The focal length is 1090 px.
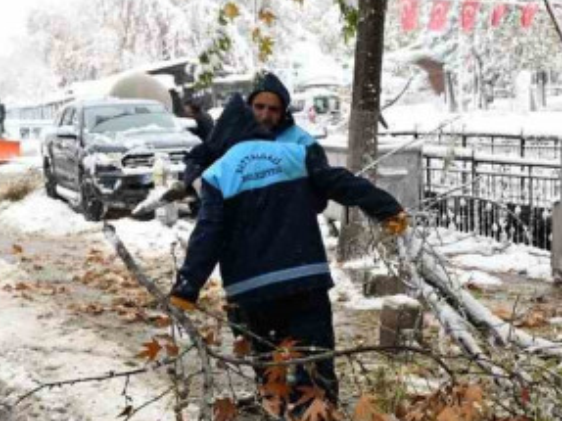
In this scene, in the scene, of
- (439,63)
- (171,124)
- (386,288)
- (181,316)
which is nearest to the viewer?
(181,316)

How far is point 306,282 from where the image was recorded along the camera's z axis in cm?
494

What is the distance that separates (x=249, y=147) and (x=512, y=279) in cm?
687

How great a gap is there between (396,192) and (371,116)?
7.45ft

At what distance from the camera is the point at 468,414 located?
12.0ft

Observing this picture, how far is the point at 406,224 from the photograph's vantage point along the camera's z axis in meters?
4.91

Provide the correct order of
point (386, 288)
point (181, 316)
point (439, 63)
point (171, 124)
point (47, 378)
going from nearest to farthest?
point (181, 316) → point (47, 378) → point (386, 288) → point (171, 124) → point (439, 63)

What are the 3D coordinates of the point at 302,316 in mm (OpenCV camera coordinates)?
(103, 487, 5030)

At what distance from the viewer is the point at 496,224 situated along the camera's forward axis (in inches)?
537

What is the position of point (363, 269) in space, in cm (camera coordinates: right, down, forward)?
(86, 61, 1128)

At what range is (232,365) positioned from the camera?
13.9 feet

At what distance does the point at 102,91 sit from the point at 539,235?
3394 cm

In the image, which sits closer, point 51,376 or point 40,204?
point 51,376

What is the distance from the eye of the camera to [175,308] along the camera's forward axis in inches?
180

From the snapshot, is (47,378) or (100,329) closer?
(47,378)

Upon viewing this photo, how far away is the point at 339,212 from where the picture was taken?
14.7 m

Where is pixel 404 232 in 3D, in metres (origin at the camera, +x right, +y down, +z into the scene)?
(0.57, 0.10, 5.01)

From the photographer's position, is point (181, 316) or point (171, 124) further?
point (171, 124)

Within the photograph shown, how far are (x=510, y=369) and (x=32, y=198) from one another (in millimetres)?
18995

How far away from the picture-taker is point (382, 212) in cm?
494

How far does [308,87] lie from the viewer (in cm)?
5070

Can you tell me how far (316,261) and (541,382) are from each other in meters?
1.21

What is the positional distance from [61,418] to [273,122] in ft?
7.50
